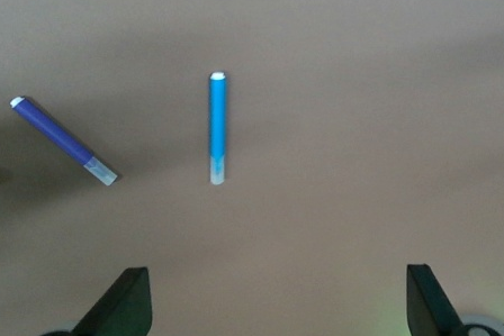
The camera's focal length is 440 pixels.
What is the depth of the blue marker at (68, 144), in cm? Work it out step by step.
Real size ≈ 13.1 cm
Edge pixels: (13, 98), (112, 180)
Size in the image = √((112 - 13)² + (180 - 98)²) = 129 px
Distance from the camera = focal length × real size / size in the image = 440 × 13.1 / 129 = 44.7 cm
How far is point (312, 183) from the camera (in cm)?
54.2
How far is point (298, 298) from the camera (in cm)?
59.7
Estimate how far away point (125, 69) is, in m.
0.466
